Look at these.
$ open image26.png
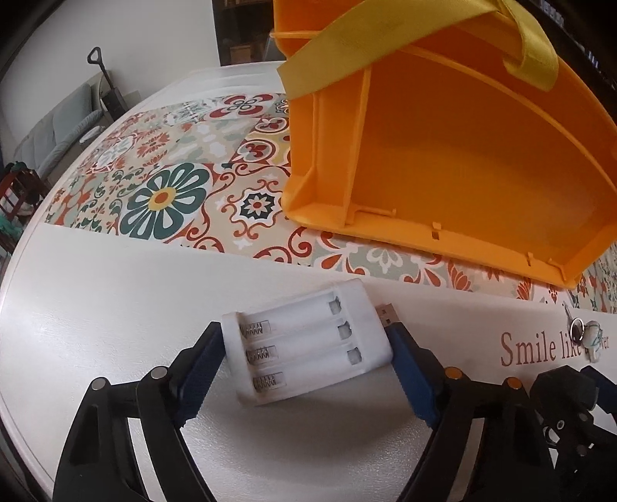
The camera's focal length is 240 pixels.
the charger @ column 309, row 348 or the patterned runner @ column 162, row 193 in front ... the charger
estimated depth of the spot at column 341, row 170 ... 4.6 inches
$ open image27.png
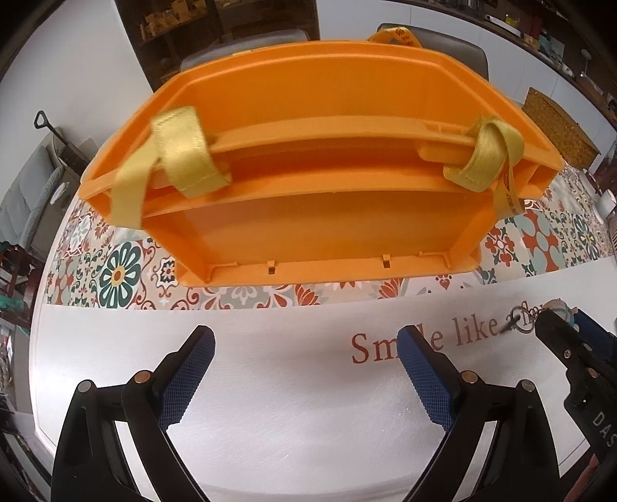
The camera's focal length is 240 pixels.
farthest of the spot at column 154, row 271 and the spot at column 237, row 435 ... the spot at column 154, row 271
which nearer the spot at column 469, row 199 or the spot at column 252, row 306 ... the spot at column 469, row 199
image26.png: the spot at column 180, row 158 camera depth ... 8.2 inches
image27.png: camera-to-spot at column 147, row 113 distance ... 5.2 inches
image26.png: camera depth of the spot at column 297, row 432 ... 3.7 inches
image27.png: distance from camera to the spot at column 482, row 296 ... 7.0 inches
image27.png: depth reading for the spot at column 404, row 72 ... 6.6 inches
